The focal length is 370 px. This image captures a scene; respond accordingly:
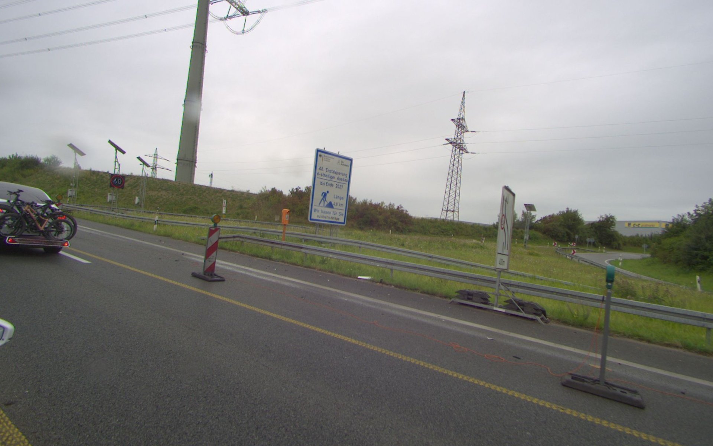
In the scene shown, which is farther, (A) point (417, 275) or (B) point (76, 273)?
(A) point (417, 275)

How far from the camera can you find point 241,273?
10229mm

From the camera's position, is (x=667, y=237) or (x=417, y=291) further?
(x=667, y=237)

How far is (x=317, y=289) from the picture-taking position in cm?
910

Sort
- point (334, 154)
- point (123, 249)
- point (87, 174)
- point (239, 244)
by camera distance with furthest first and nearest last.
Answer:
point (87, 174), point (334, 154), point (239, 244), point (123, 249)

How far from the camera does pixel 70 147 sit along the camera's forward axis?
122 ft

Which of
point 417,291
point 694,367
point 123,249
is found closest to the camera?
point 694,367

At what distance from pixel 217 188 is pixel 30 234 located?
60089mm

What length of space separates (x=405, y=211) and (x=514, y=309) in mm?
60468

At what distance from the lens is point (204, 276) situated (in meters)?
8.58

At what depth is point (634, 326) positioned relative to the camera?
865 centimetres

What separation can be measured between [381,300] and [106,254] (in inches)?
319

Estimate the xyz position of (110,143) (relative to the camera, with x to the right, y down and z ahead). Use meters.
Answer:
(-22.06, -7.66, 32.64)

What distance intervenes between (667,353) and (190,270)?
10401 mm

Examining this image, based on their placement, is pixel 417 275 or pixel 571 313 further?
pixel 417 275

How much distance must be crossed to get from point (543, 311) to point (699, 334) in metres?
3.39

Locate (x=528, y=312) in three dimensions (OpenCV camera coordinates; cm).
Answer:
(405, 181, 871)

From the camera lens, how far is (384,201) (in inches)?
2686

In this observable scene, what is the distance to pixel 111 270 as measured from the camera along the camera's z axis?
26.7ft

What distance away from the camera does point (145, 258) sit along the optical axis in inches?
415

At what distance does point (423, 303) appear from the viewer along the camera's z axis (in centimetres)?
905

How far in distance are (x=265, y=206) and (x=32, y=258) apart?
176ft

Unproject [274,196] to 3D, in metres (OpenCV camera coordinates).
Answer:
(-14.48, -6.02, 63.24)
